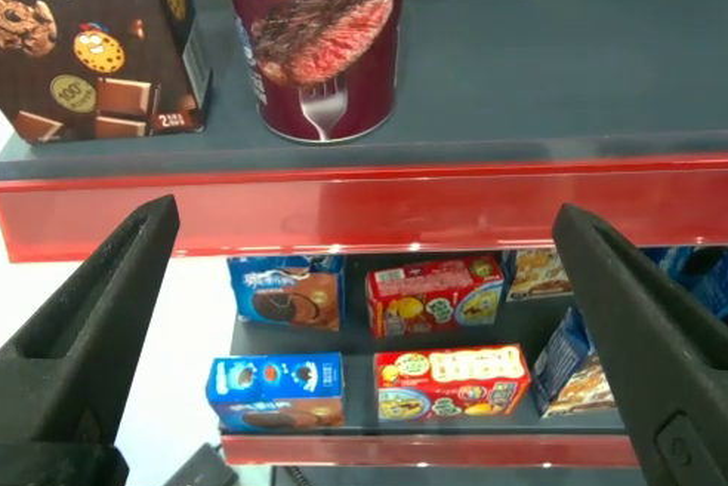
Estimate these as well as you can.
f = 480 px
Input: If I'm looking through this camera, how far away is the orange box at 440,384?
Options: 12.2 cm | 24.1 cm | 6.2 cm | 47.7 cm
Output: 47.7 cm
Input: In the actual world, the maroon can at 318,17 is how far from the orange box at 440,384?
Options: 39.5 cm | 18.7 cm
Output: 39.5 cm
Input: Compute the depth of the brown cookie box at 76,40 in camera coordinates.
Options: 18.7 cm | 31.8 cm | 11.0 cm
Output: 18.7 cm
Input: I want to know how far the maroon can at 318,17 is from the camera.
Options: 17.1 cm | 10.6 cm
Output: 17.1 cm
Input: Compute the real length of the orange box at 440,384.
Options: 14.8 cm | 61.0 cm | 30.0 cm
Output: 14.8 cm
